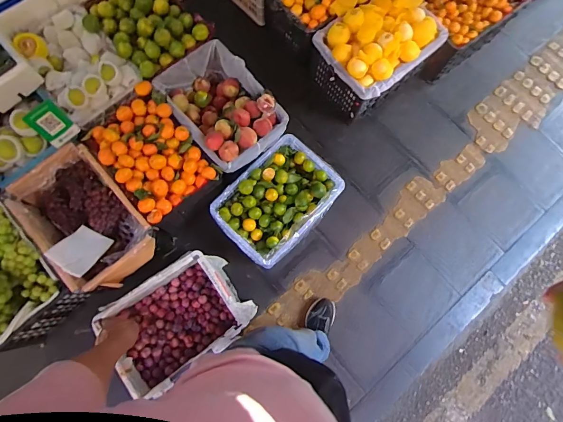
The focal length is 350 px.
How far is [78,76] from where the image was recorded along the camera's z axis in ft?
4.491

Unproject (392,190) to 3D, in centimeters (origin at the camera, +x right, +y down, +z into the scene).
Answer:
(51.5, -9.3, 163.7)

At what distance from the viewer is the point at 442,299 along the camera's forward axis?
1.591 m

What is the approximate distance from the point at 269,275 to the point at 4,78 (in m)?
1.213

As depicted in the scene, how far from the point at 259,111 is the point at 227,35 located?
71.8cm

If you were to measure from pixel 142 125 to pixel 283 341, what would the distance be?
1.003 m

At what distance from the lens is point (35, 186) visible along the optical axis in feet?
4.214

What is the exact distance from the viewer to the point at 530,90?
70.87 inches

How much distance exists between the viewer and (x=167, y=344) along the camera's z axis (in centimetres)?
131.4

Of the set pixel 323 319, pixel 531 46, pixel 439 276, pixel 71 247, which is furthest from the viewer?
pixel 531 46

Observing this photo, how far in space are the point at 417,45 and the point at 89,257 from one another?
4.965ft

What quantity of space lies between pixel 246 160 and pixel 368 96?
56.1 centimetres

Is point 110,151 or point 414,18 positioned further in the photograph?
point 414,18

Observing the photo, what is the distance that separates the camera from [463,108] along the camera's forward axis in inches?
68.86

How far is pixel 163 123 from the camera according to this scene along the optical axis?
52.55 inches

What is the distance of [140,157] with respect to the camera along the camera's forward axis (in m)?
1.325

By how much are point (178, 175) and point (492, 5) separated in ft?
5.103

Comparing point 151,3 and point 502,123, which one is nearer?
point 151,3

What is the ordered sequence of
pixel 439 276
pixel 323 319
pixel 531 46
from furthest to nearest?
1. pixel 531 46
2. pixel 439 276
3. pixel 323 319

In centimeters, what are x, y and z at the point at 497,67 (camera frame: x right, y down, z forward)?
(109.8, -72.9, 179.7)

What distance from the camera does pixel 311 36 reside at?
4.957 ft

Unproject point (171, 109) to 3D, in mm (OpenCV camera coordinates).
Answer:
(-424, -393, 1367)

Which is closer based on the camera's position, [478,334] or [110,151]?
[110,151]
